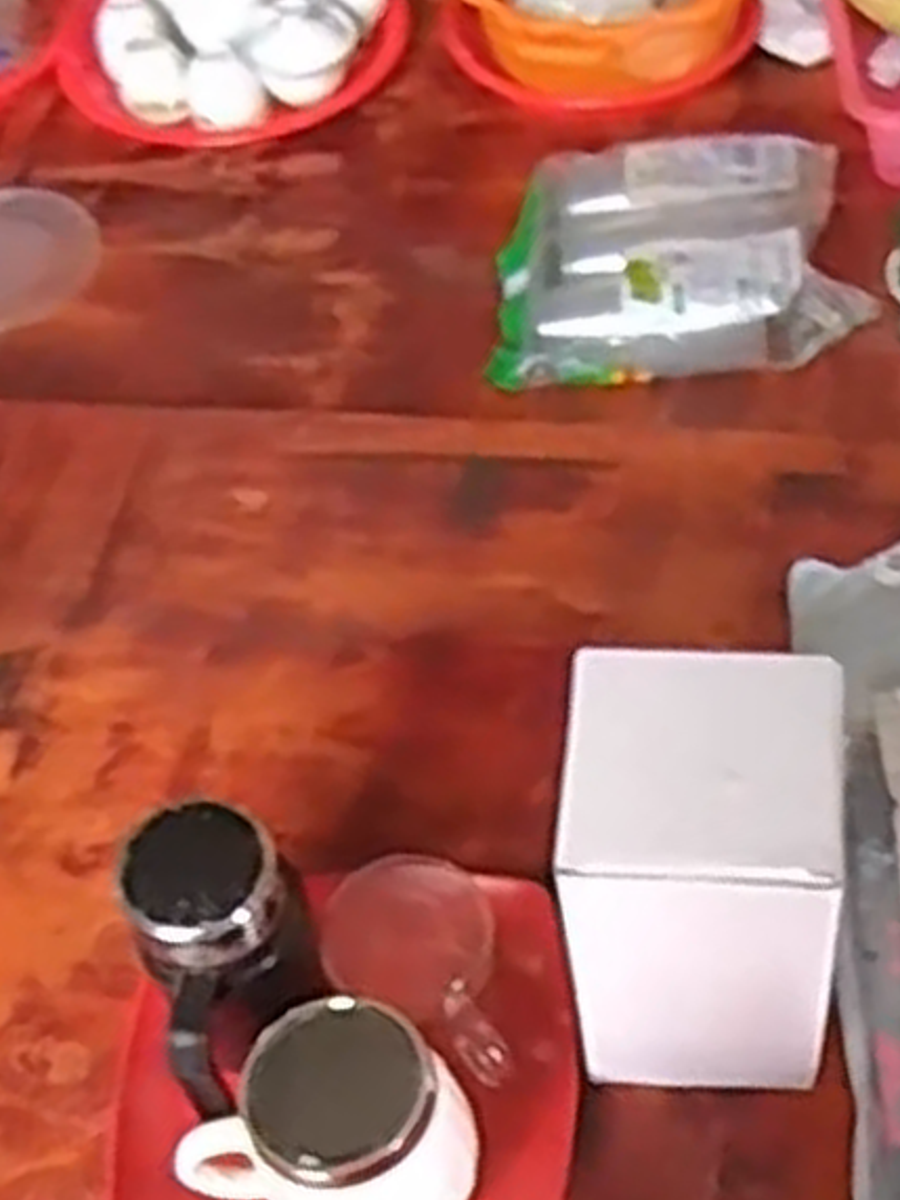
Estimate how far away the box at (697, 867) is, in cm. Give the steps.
Opposite edges: (703, 650), (692, 1089)
Real size ≈ 19.0 cm
Apparent size = √((703 - 692)² + (1089 - 650)²) = 439 px
Focal length ≈ 1620 px
Depth = focal length · real size / apparent size = 1620 · 19.0 / 439 = 70.1 cm
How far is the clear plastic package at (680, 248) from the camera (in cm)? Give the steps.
Opposite edges: (493, 346), (878, 311)
Real size ≈ 25.1 cm
Apparent size = √((878 - 493)² + (346 - 311)²) = 387 px
Depth = focal length · real size / apparent size = 1620 · 25.1 / 387 = 105.1 cm
